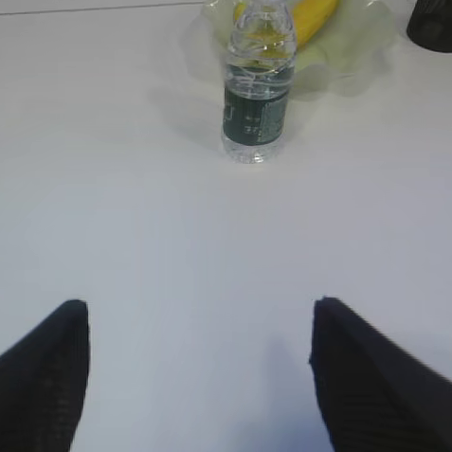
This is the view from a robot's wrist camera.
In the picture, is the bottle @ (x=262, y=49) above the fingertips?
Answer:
yes
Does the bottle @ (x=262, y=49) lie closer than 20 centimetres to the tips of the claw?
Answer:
no
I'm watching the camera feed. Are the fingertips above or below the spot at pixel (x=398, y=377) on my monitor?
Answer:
above
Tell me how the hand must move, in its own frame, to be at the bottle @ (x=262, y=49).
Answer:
5.1 centimetres to the right / 5.8 centimetres up / 28.9 centimetres forward
